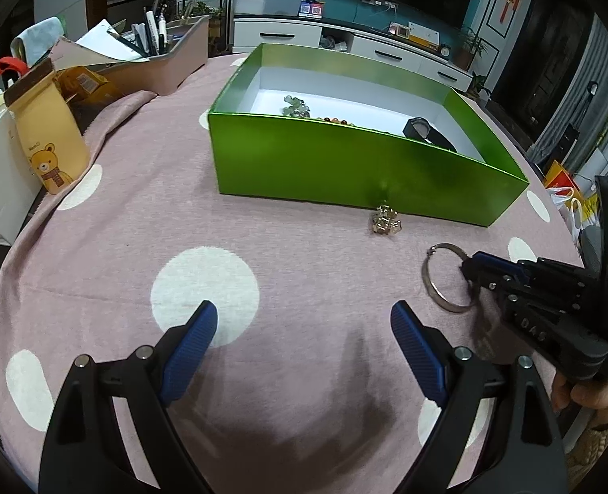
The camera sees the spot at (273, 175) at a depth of 0.17 metres.
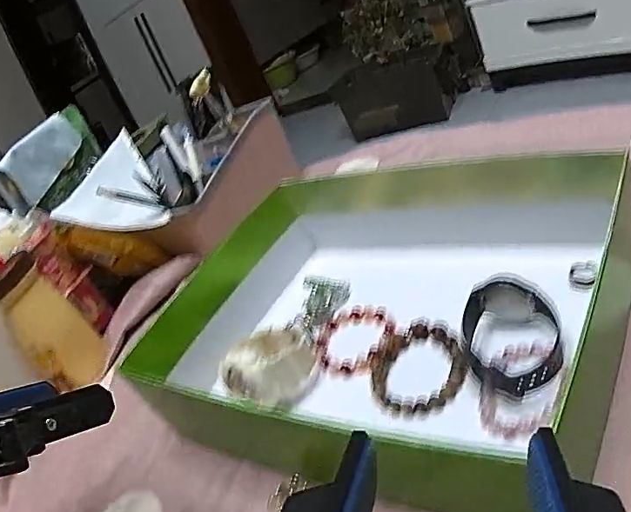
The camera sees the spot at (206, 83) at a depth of 0.51 metres.
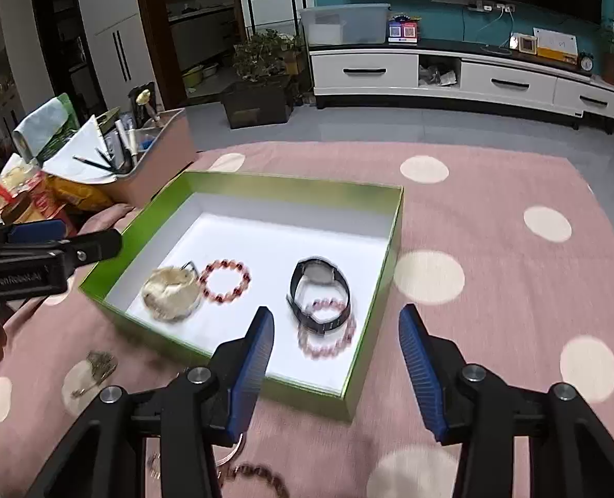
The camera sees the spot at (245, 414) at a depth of 0.08 metres.
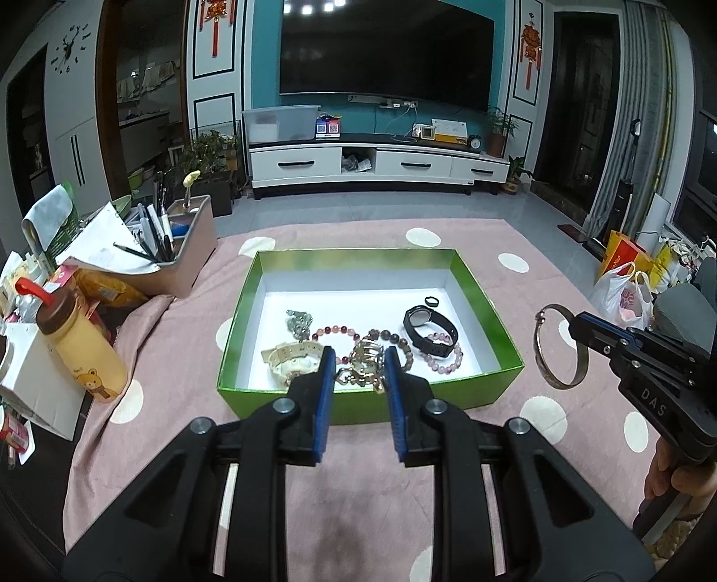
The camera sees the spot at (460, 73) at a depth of 1.61 metres.
